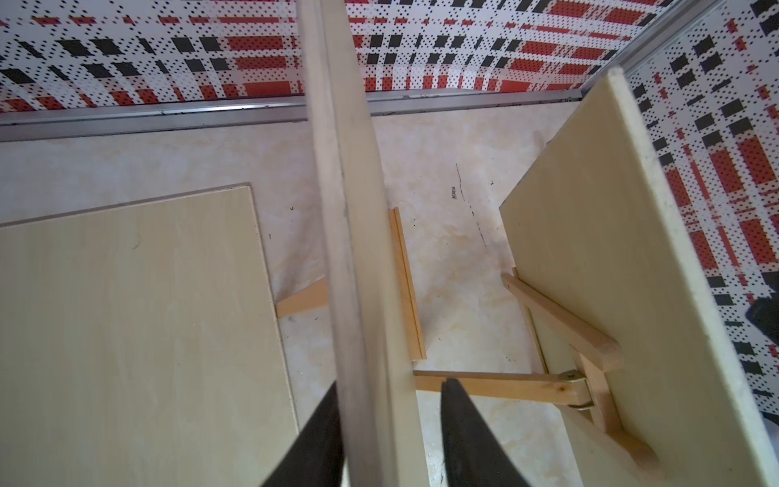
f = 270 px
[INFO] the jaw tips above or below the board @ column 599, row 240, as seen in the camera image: below
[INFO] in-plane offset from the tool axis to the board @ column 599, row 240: right by 133 mm / up by 8 mm
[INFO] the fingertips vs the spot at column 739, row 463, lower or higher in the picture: higher
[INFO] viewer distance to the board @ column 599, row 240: 177 mm
